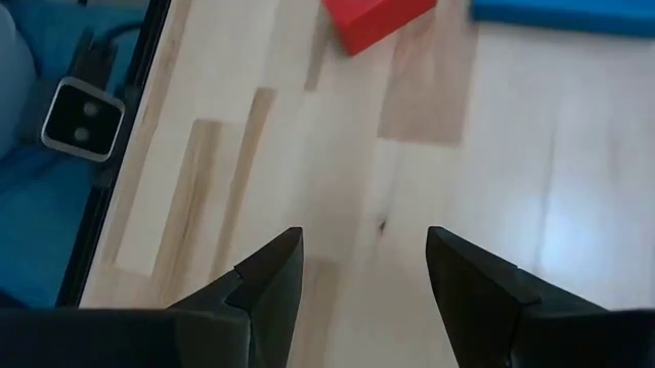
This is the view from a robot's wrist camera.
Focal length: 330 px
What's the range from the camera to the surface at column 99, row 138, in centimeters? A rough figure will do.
22 cm

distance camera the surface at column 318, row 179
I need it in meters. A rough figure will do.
0.20 m

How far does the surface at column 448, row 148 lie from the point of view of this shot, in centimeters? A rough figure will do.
18 cm

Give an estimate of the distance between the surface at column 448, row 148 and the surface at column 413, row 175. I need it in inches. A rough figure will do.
1 in

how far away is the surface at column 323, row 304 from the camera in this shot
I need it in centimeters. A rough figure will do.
18 cm

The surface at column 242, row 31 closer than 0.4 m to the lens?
yes

